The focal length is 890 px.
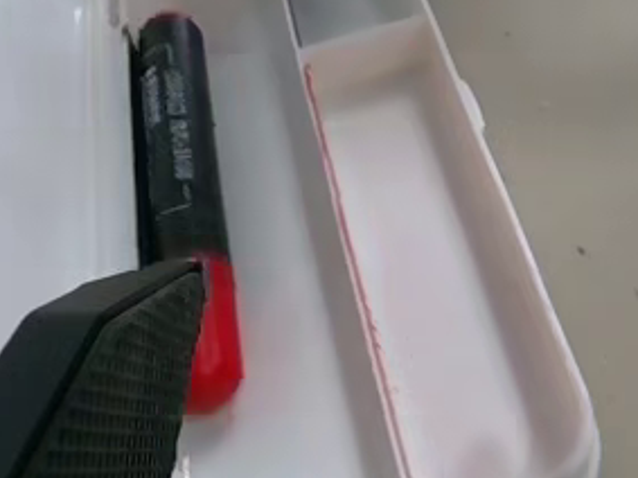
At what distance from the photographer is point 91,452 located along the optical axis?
0.07 metres

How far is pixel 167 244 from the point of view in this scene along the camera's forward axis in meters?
0.20

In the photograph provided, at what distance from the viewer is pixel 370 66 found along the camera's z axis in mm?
238

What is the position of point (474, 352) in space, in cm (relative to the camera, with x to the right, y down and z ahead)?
(3.2, 2.4, 18.3)

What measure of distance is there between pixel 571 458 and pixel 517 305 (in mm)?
40

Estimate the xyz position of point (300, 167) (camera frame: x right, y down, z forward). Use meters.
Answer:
(-0.004, -0.018, 0.227)

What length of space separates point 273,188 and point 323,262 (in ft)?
0.09

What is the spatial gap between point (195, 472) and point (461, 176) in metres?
0.09

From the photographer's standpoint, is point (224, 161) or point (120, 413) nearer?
point (120, 413)

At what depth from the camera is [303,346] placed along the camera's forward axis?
195mm

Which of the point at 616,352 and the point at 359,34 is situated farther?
the point at 359,34

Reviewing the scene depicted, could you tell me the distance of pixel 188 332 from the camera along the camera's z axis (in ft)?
0.33

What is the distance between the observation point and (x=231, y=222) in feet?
0.72

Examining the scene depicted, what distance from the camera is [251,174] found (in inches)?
9.01

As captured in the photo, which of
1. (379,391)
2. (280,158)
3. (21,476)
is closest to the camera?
(21,476)

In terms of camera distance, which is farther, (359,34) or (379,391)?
(359,34)

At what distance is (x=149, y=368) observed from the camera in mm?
88

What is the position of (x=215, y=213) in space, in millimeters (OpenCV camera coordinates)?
(-23, -6, 209)

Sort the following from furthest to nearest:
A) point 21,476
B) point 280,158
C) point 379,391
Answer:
point 280,158 > point 379,391 > point 21,476

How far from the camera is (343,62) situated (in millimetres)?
235

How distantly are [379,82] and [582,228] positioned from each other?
0.233 feet

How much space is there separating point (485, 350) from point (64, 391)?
0.410 feet

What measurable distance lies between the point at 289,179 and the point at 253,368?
0.05 metres
